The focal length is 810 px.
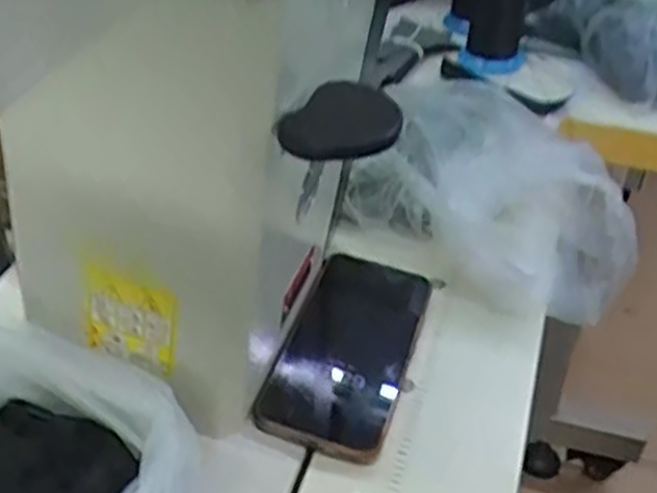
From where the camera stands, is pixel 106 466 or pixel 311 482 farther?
pixel 311 482

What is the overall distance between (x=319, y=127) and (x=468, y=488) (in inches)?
9.59

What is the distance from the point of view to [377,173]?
599mm

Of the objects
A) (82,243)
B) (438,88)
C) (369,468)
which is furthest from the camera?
(438,88)

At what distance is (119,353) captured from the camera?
0.424 m

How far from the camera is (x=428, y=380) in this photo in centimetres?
50.7

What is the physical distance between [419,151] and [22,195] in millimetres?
314

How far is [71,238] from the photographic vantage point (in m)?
0.388

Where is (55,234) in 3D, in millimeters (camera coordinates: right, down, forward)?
(-132, -6, 389)

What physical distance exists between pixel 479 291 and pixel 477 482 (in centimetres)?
12.9

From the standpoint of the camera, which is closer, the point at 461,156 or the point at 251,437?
the point at 251,437

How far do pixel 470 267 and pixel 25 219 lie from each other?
28.7 centimetres

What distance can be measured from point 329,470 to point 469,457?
0.294 feet

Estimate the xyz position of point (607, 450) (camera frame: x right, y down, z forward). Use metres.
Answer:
(0.452, 0.331, 1.320)

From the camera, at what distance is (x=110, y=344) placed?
0.423 meters

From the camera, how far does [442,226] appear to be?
56.2cm

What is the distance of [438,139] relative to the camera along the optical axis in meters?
0.626

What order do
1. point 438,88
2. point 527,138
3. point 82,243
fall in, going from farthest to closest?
point 438,88 → point 527,138 → point 82,243

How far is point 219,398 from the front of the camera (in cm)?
43.8

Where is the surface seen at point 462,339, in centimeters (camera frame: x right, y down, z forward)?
(8.9, 6.2, 53.9)

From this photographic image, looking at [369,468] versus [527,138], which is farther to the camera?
[527,138]

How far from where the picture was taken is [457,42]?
2.555 ft

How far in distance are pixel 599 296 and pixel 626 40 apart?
0.705 ft
